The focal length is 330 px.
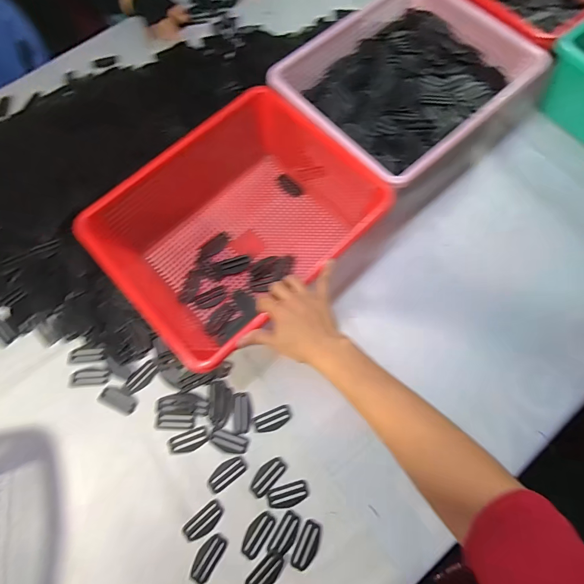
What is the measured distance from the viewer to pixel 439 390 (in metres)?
0.537

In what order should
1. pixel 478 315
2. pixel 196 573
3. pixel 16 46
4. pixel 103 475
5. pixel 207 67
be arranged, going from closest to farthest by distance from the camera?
1. pixel 196 573
2. pixel 103 475
3. pixel 478 315
4. pixel 207 67
5. pixel 16 46

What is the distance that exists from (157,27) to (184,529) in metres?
1.008

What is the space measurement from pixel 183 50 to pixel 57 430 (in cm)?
84.2

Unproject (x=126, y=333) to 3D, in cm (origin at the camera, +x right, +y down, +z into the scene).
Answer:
(-27.7, 6.9, 54.8)

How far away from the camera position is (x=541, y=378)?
511 millimetres

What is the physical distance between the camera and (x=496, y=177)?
2.000 ft

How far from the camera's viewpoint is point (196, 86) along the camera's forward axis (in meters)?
0.736

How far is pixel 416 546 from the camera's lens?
1.443 ft

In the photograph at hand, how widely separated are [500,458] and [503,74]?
0.664 m

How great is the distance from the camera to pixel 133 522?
1.533ft

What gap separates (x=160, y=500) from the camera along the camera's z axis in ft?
1.561

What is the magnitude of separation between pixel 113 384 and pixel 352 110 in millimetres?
631

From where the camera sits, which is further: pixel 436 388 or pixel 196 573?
pixel 436 388

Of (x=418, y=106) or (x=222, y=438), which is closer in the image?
(x=222, y=438)

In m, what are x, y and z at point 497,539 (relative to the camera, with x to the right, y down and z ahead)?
(0.146, 0.175, 0.231)

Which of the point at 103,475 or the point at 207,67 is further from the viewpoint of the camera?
the point at 207,67

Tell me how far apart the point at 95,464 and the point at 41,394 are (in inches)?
5.72

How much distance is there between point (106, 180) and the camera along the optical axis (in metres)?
0.618

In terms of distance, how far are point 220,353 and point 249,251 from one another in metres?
0.235

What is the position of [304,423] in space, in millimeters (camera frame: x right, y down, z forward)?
(20, 203, 503)

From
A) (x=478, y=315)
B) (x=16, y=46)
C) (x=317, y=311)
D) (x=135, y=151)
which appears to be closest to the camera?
(x=317, y=311)

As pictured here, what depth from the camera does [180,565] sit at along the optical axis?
1.469 ft
